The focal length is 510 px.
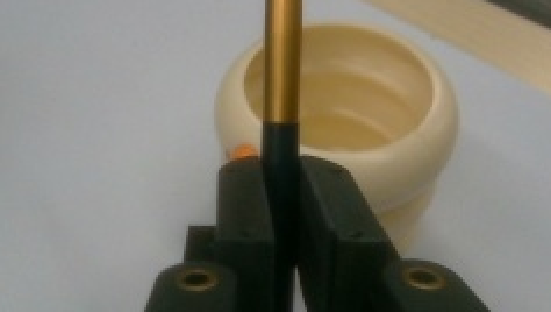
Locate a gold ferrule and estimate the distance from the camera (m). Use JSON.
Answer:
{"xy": [280, 24], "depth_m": 0.083}

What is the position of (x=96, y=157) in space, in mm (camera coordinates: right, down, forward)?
(-115, 1, 316)

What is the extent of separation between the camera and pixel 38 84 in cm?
35.8

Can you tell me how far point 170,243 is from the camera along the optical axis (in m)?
0.28

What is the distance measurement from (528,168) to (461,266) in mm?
85

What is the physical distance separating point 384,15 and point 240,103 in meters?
0.24

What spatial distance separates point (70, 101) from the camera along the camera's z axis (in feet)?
1.14

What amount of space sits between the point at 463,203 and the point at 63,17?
33.6 centimetres

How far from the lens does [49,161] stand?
1.030 feet

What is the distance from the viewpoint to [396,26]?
399 mm

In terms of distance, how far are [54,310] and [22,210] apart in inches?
2.80

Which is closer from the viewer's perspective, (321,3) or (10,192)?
(10,192)

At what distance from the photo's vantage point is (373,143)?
0.961 feet

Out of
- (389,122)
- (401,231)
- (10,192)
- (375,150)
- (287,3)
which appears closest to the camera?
(287,3)

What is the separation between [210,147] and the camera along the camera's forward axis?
32.3 cm

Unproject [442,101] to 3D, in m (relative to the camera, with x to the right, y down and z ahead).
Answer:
(0.067, -0.022, 0.210)

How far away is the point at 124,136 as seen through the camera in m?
0.33

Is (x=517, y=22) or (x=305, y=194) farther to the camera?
(x=517, y=22)
